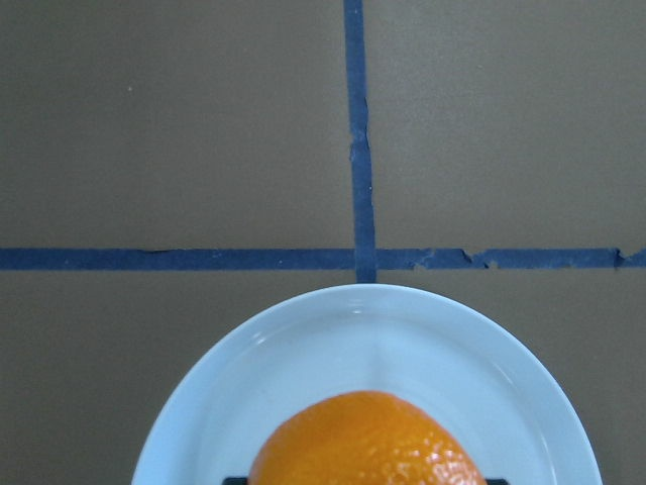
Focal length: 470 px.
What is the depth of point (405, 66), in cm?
23.5
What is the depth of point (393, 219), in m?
0.219
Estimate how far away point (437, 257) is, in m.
0.217
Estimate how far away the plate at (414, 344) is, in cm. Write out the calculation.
Actual size ~ 15.7 cm
Opposite edges: (180, 384), (557, 384)
Size in the image = 557 - 180 = 377 px
Depth = focal length * actual size / size in the image = 470 * 15.7 / 377 = 19.6 cm
